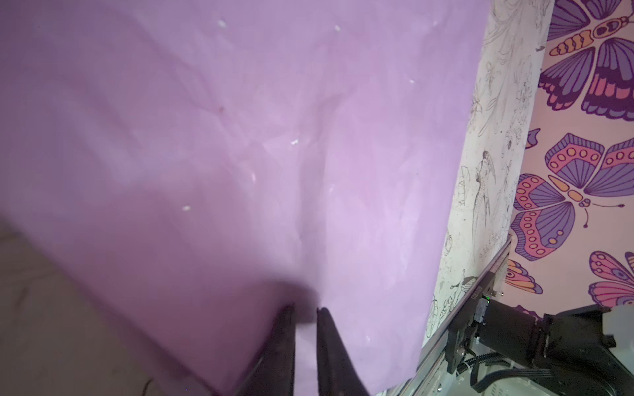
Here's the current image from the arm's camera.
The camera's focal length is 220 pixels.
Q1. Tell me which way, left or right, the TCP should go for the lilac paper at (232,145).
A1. left

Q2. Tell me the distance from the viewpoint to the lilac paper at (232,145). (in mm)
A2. about 61 mm

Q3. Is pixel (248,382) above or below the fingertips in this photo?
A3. below

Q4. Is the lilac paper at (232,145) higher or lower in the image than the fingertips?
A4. higher

